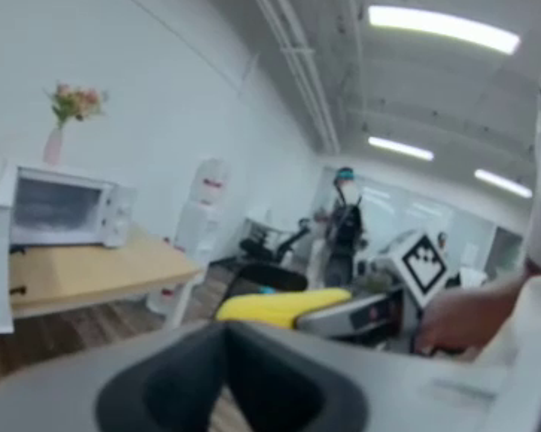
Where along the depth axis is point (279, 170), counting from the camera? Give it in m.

3.775

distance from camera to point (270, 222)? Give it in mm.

3766

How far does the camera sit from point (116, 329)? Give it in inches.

44.3

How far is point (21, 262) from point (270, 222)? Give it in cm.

346.3

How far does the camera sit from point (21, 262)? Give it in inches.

14.3

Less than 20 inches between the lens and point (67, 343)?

no

